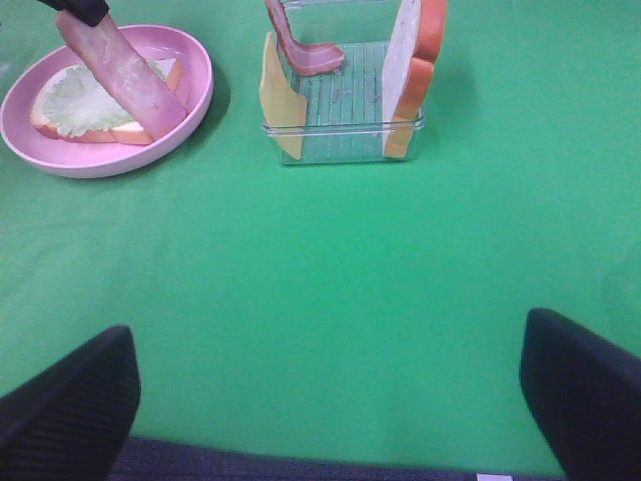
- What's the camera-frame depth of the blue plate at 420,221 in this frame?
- I can't see the blue plate here.
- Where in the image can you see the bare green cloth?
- 331,261
